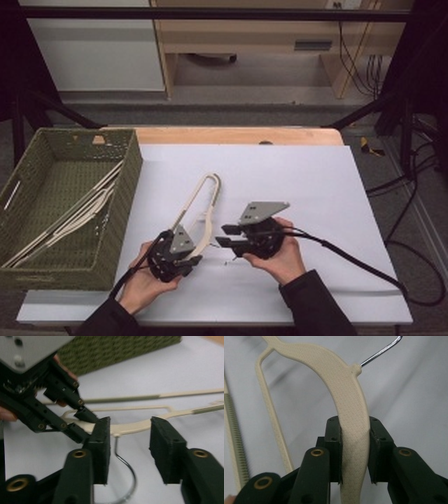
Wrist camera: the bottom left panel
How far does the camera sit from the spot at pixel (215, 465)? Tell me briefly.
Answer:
Somewhere near 2.3 inches.
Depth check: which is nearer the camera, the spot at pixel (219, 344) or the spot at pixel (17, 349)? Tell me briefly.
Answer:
Closer: the spot at pixel (17, 349)
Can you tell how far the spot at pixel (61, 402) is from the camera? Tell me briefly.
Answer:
About 7.9 inches.
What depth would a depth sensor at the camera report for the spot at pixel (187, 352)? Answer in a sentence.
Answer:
I'd say 13.8 inches.
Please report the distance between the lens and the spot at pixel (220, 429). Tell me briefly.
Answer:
Approximately 8.4 inches.
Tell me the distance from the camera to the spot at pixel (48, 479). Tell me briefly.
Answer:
Approximately 2.6 inches.
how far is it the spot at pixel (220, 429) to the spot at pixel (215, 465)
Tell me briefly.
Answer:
Close to 7.6 inches.
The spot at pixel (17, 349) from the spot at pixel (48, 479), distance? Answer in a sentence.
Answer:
I'd say 3.7 inches.
